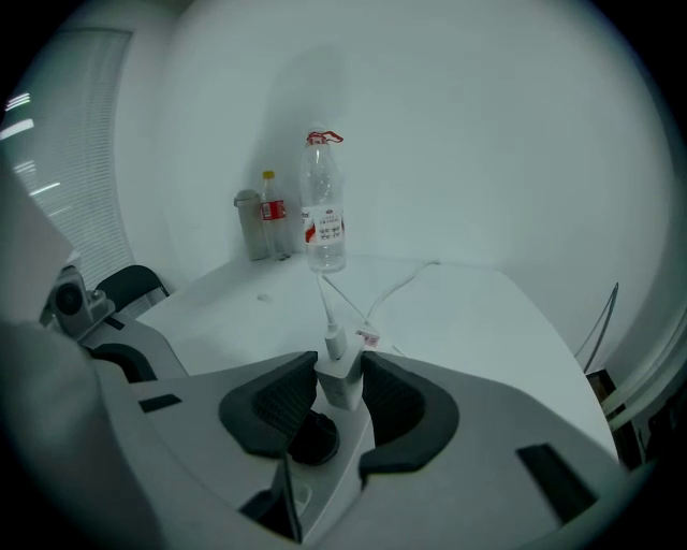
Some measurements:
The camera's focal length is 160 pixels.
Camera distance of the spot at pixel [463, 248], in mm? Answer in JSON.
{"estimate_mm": 367}
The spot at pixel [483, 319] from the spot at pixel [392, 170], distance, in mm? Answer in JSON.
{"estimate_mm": 363}
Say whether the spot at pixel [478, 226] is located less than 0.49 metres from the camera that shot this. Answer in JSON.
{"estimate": true}
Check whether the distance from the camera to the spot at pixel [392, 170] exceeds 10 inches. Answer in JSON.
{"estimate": true}
